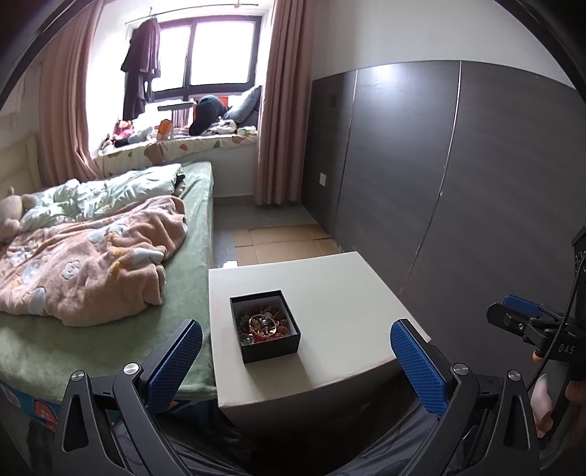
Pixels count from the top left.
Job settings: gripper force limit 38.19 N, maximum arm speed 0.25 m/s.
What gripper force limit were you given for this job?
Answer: 38.19 N
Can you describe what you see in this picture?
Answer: Two blue-padded gripper fingers face a white table holding an open black box of small items, with a bed covered in blankets on the left, a window with pink curtains behind, and large dark panels on the right.
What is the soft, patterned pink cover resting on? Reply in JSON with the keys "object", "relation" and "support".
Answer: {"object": "pink blanket", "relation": "on", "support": "bed"}
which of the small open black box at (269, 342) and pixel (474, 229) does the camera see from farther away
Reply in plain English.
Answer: In terms of distance to the camera, between the small open black box at (269, 342) and pixel (474, 229) the larger belongs to pixel (474, 229).
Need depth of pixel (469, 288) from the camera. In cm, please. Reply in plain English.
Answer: Pixel (469, 288) appears at a camera distance of 60.7 cm.
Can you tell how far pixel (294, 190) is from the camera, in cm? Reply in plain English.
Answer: Pixel (294, 190) sits 198.5 cm from the camera.
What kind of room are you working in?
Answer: It looks like a bedroom.
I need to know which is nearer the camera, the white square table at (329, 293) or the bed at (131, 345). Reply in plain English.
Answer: Comparing the white square table at (329, 293) with the bed at (131, 345), the nearer to the camera is the bed.
